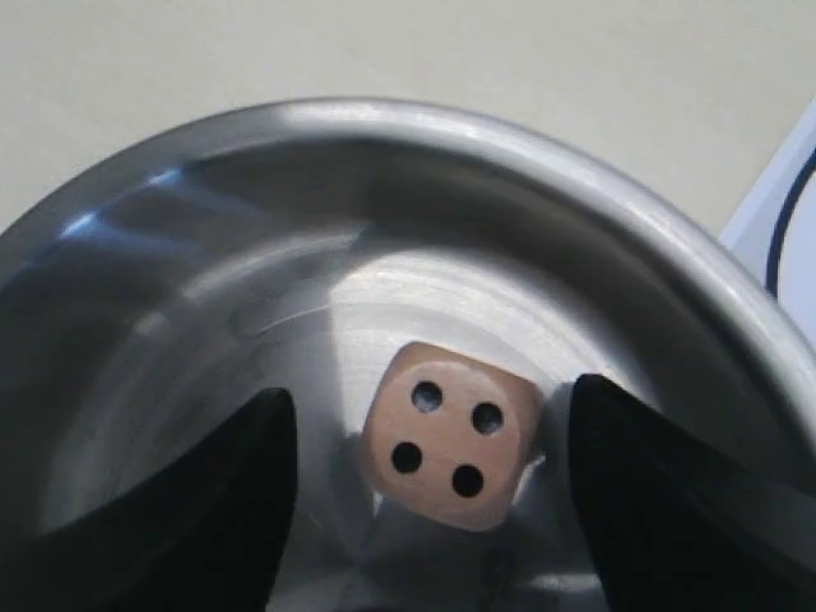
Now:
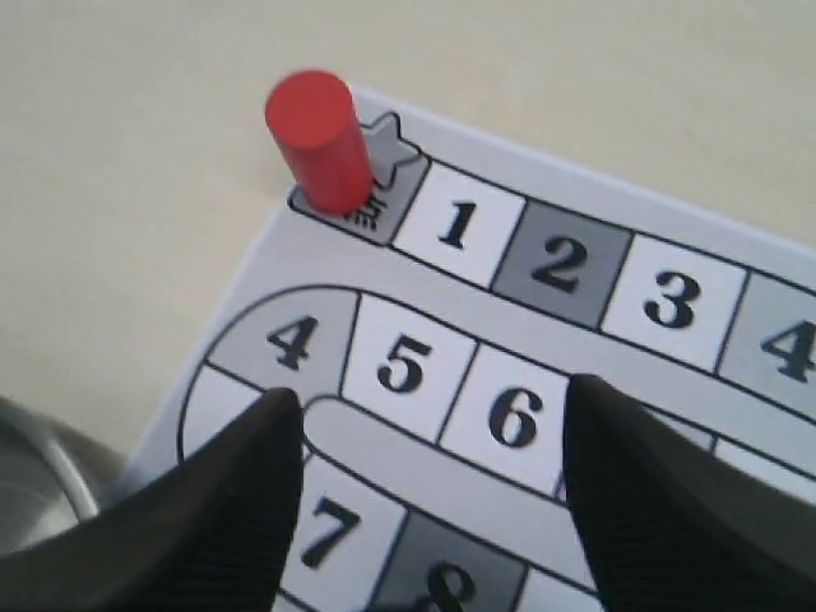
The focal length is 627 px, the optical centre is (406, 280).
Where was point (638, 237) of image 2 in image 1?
out of view
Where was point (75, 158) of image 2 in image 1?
out of view
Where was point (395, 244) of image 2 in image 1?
out of view
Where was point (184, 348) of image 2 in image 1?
[778, 139]
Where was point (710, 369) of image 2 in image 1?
out of view
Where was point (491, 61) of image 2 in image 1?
out of view
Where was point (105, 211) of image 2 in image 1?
out of view
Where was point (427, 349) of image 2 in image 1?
out of view
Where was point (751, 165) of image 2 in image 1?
out of view
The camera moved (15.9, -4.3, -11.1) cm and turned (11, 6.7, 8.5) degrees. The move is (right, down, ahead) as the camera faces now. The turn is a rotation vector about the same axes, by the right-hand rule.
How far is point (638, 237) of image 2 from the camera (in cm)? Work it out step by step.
In image 1: out of view, so can't triangulate
Depth ≈ 26.8 cm
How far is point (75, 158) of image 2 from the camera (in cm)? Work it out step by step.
In image 1: out of view, so can't triangulate
Depth ≈ 30.9 cm
